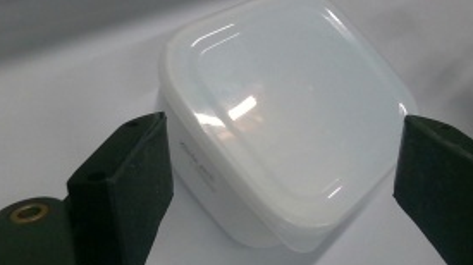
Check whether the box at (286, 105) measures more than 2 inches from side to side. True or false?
true

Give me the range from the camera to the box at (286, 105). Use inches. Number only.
6.8

